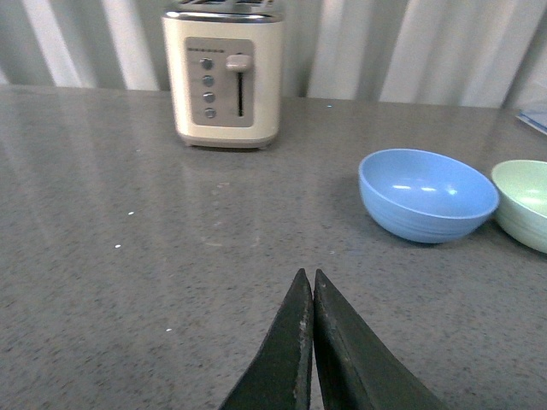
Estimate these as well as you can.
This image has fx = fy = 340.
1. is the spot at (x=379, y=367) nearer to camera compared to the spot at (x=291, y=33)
yes
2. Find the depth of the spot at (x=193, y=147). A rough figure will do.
51 centimetres
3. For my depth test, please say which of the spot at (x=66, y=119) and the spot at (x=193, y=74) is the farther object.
the spot at (x=66, y=119)
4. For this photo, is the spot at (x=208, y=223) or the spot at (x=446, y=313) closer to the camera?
the spot at (x=446, y=313)
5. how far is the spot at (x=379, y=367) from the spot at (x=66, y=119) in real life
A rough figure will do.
69 centimetres
